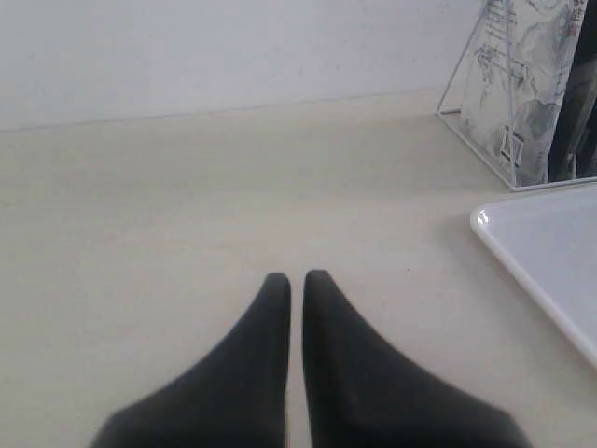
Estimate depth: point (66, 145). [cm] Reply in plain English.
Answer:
From the viewpoint of this photo, point (66, 145) is 61.0 cm away.
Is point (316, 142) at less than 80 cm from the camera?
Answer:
yes
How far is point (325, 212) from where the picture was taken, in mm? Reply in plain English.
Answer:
The depth of point (325, 212) is 457 mm.
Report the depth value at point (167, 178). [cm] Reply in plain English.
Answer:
From the lens, point (167, 178) is about 53.0 cm away.
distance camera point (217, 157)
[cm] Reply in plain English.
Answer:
Looking through the camera, point (217, 157) is about 56.3 cm away.
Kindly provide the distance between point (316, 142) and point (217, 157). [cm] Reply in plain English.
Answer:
From point (316, 142) to point (217, 157) it is 12.5 cm.
